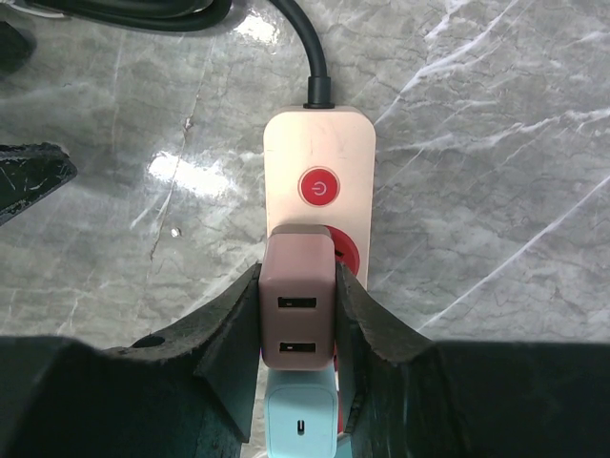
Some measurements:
camera-to-point [128, 268] minus camera-to-point [305, 99]?
A: 1.7 cm
B: 3.1 cm
C: 10.2 cm
D: 5.6 cm
B
Which one is closer to the lens, point [538, 197] or point [296, 207], in this image?
A: point [296, 207]
B: point [538, 197]
A
Along the viewing direction, how far away is point [544, 75]?
A: 31.4 cm
B: 16.9 cm
B
Farther one, point [277, 167] or point [446, 148]?
A: point [446, 148]
B: point [277, 167]
A
distance point [538, 197] and point [277, 167]
A: 18.9 cm
B: 13.5 cm
B
I'm wondering how far point [305, 99] is from point [128, 268].
A: 25.9 cm
B: 36.5 cm
C: 13.0 cm
D: 18.3 cm
C
